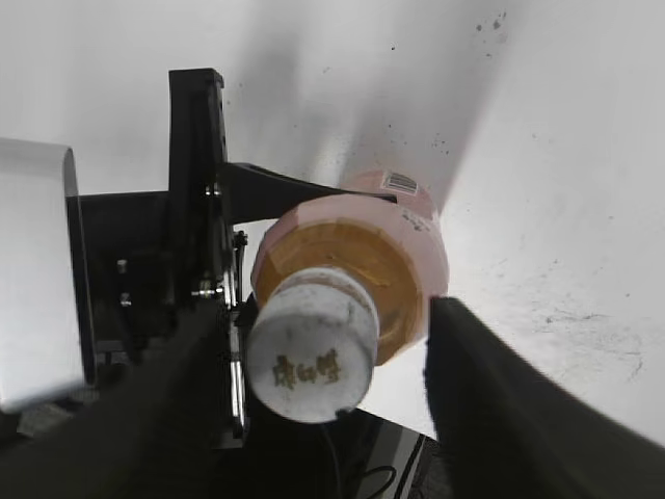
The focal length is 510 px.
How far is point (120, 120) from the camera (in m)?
0.344
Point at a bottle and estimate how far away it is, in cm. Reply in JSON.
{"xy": [361, 255], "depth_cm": 14.5}
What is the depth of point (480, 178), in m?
0.309
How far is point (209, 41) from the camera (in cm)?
32.1
